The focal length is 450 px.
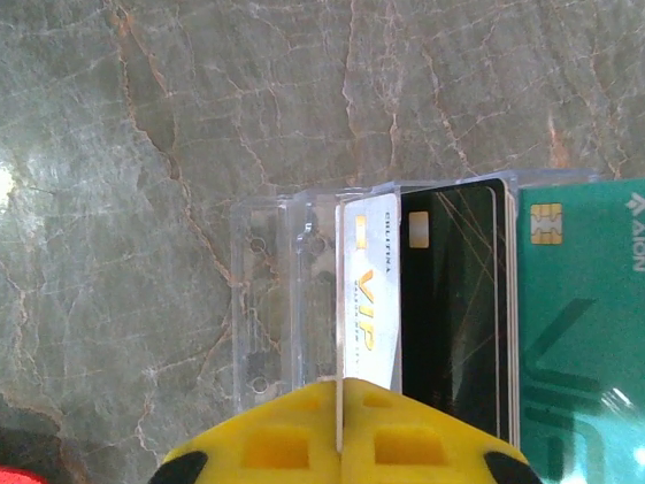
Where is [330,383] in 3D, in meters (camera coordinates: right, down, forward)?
(0.002, 0.027, 0.087)

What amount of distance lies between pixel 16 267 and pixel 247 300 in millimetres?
96

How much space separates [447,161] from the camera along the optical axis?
20.9 centimetres

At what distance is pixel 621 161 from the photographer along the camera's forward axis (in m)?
0.22

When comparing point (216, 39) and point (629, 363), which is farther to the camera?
point (216, 39)

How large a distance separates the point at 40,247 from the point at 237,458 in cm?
16.9

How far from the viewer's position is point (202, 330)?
0.20 m

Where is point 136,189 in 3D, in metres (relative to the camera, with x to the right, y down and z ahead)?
(-0.080, -0.023, 0.196)

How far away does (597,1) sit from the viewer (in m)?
0.21

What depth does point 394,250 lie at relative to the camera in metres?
0.13

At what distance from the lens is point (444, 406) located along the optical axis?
12.8 centimetres

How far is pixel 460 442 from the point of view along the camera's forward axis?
6.6cm

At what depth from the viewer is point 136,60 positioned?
0.20 m

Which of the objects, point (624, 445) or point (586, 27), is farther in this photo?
point (586, 27)

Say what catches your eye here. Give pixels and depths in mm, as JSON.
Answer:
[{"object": "teal-green card", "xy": [592, 329], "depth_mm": 110}, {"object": "VIP card", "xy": [373, 294], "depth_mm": 145}, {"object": "black card", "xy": [454, 294], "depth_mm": 123}]

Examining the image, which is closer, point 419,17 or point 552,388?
point 552,388

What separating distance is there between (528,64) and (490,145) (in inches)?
1.77

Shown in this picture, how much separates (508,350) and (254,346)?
0.12 metres
